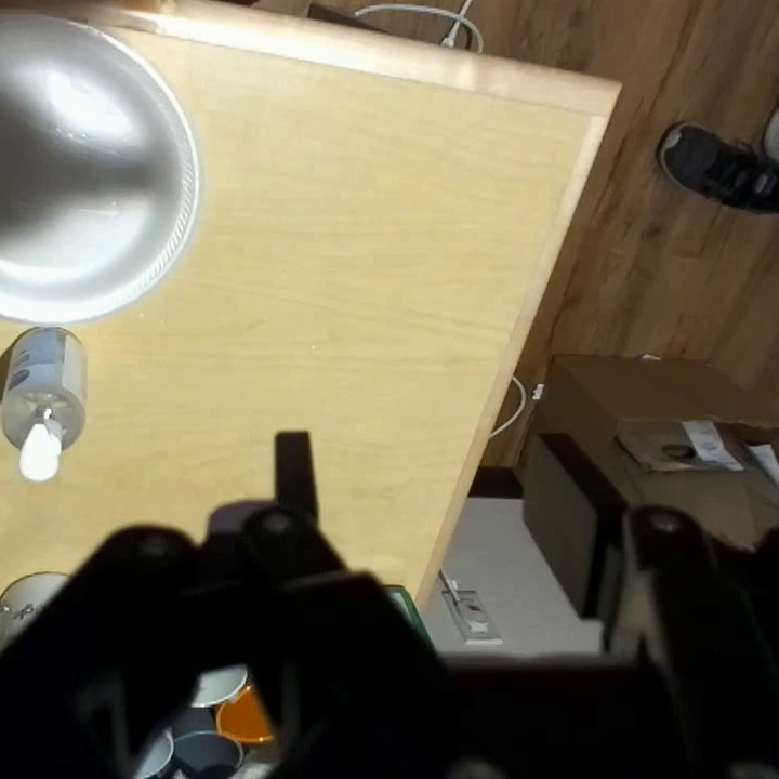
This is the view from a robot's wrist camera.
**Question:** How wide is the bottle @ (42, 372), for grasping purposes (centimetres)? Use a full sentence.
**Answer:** Side to side, the width of the bottle @ (42, 372) is about 5.5 cm.

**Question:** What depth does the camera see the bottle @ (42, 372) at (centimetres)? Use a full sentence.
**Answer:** The bottle @ (42, 372) lies at roughly 55.9 cm from the camera.

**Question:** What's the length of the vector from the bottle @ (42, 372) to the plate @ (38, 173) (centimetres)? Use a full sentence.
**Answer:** The actual distance between the bottle @ (42, 372) and the plate @ (38, 173) is close to 14.2 cm.

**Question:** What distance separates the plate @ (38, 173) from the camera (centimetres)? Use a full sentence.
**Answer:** The camera sees the plate @ (38, 173) at a depth of 56.4 cm.

